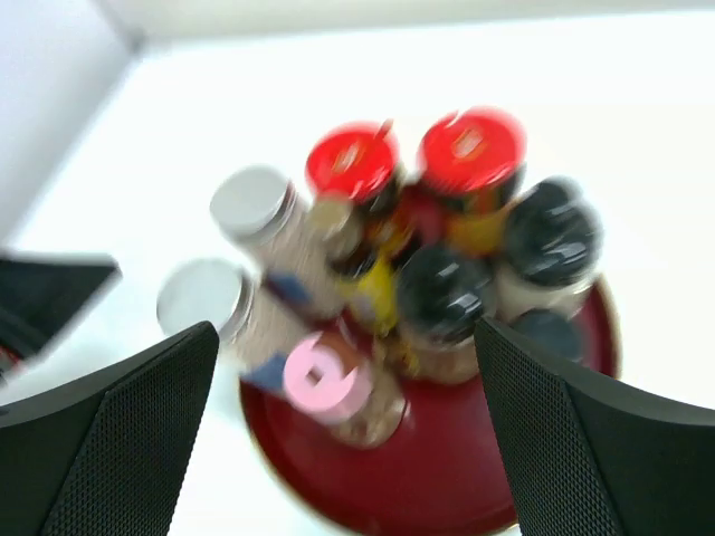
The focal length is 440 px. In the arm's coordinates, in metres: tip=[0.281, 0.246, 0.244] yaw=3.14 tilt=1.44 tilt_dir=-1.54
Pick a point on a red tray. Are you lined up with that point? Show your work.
Red tray: at (436, 480)
Where the gripper would land if lowered straight down: (439, 448)
Error right in the picture ≈ -0.006 m
Error up in the picture ≈ -0.022 m
Picture right, in the arm's axes = (cos(yaw), sin(yaw)) = (cos(3.14), sin(3.14)) = (-1.000, 0.002)
Picture up, in the arm's axes = (-sin(yaw), cos(yaw)) = (-0.002, -1.000)
Move = error right × picture right + error up × picture up = -0.006 × (-1.000, 0.002) + (-0.022) × (-0.002, -1.000) = (0.006, 0.022) m
Target = tip + move = (0.281, 0.246) + (0.006, 0.022) = (0.287, 0.268) m
Distance to move = √(0.006² + 0.022²) = 0.023 m
Lined up (within 0.02 m)? 0.023 ≥ 0.02, so no
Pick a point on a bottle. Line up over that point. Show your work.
Bottle: at (353, 396)
Where the gripper would land if lowered straight down: (439, 448)
Error right in the picture ≈ -0.036 m
Error up in the picture ≈ 0.015 m
Picture right, in the arm's axes = (cos(yaw), sin(yaw)) = (cos(3.14), sin(3.14)) = (-1.000, 0.002)
Picture up, in the arm's axes = (-sin(yaw), cos(yaw)) = (-0.002, -1.000)
Move = error right × picture right + error up × picture up = -0.036 × (-1.000, 0.002) + 0.015 × (-0.002, -1.000) = (0.036, -0.015) m
Target = tip + move = (0.281, 0.246) + (0.036, -0.015) = (0.317, 0.231) m
Distance to move = √(0.036² + (-0.015)²) = 0.039 m
Lined up already (within 0.02 m)? 0.039 ≥ 0.02, so no
